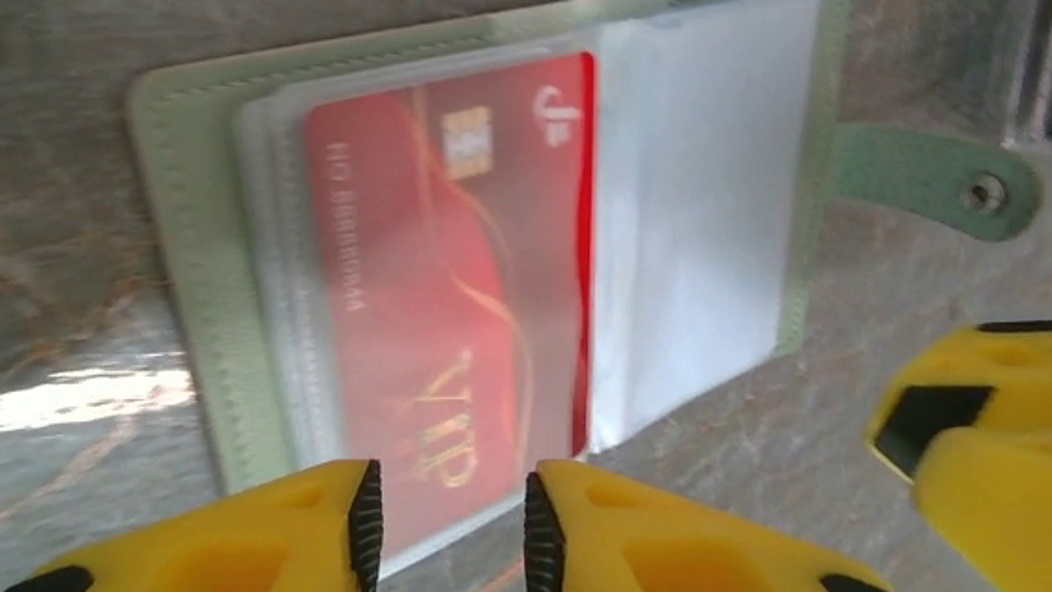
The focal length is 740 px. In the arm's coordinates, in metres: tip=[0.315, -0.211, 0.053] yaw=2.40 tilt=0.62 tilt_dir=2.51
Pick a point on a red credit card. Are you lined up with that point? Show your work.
Red credit card: at (453, 257)
Going straight down, the gripper lands at: (317, 355)
Error right in the image ≈ 0.027 m
Error up in the image ≈ 0.012 m
Image right, in the arm's axes = (cos(yaw), sin(yaw)) = (cos(2.40), sin(2.40)) = (-0.737, 0.675)
Image up, in the arm's axes = (-sin(yaw), cos(yaw)) = (-0.675, -0.737)
Move = error right × image right + error up × image up = 0.027 × (-0.737, 0.675) + 0.012 × (-0.675, -0.737) = (-0.028, 0.009) m
Target = tip + move = (0.315, -0.211) + (-0.028, 0.009) = (0.287, -0.202) m
Distance to move = √((-0.028)² + 0.009²) = 0.029 m
Lined up (within 0.02 m)? 0.029 ≥ 0.02, so no
